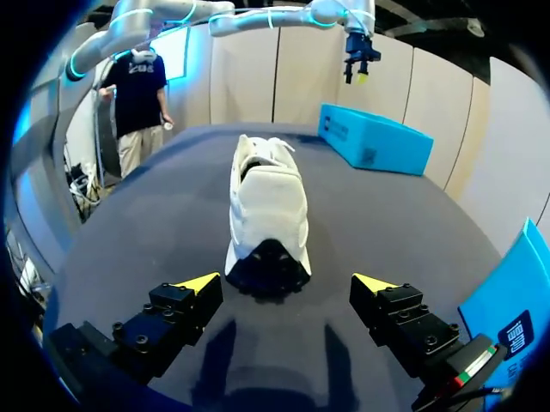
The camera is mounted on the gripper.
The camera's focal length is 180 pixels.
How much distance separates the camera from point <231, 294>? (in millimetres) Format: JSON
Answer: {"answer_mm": 164}
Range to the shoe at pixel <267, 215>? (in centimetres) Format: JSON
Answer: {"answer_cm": 12.3}
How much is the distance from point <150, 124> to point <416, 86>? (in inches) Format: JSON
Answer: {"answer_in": 98.1}
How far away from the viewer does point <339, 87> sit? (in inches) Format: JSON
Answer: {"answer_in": 60.7}
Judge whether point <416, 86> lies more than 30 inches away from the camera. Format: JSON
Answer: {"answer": true}
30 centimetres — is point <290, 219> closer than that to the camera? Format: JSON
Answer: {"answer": true}
